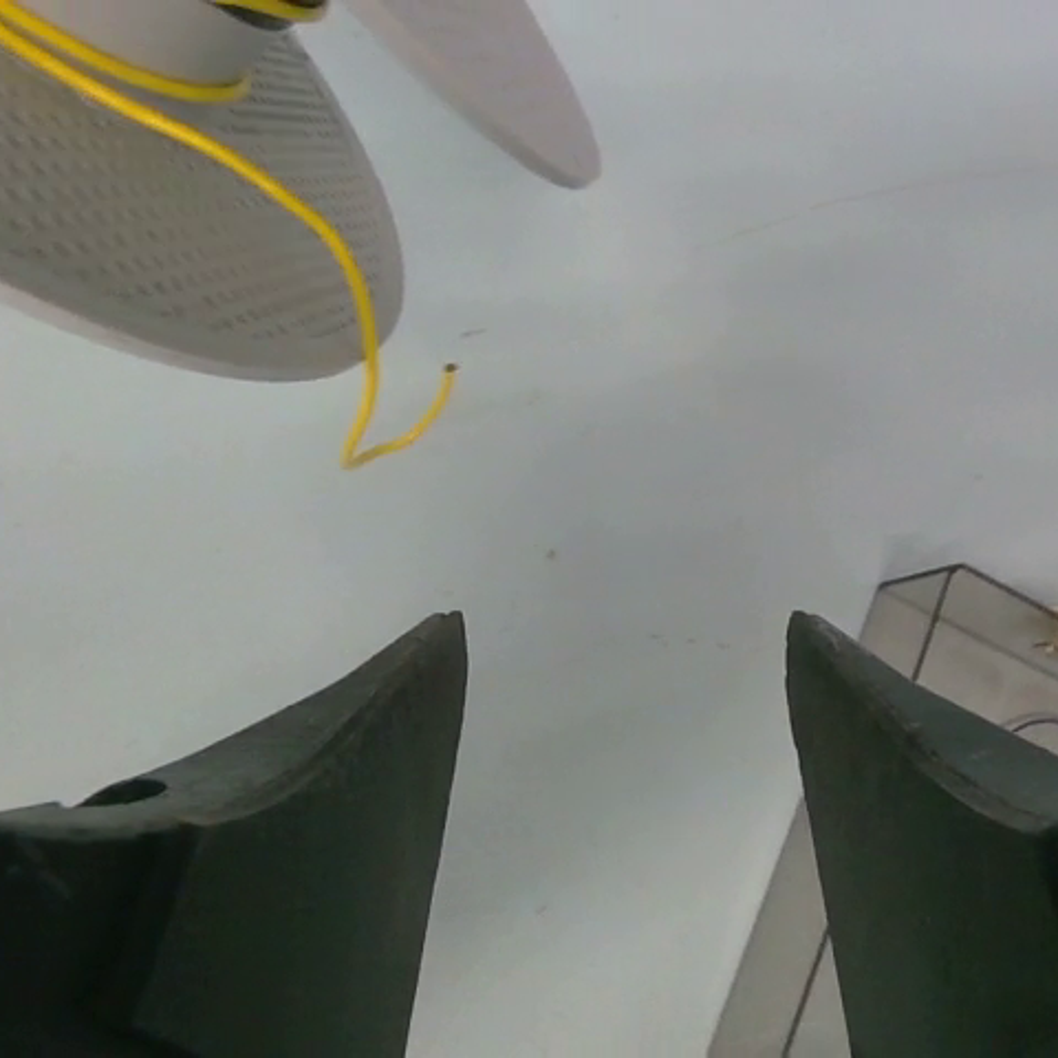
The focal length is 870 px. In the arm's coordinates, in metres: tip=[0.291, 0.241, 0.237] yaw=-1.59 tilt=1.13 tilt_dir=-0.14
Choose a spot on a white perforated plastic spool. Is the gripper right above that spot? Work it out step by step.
White perforated plastic spool: at (84, 219)
Where the gripper would land: (497, 689)
Offset right in the picture ≈ -0.088 m
Offset up in the picture ≈ 0.060 m
Picture right, in the arm's axes = (cos(yaw), sin(yaw)) = (cos(-1.59), sin(-1.59)) = (-0.019, -1.000)
Picture up, in the arm's axes = (-sin(yaw), cos(yaw)) = (1.000, -0.019)
Move = offset right · picture right + offset up · picture up = -0.088 · (-0.019, -1.000) + 0.060 · (1.000, -0.019) = (0.062, 0.087) m
Target = tip + move = (0.291, 0.241) + (0.062, 0.087) = (0.353, 0.328) m
Distance to move = √(0.062² + 0.087²) = 0.107 m
Lined up (within 0.02 m)? 0.107 ≥ 0.02, so no
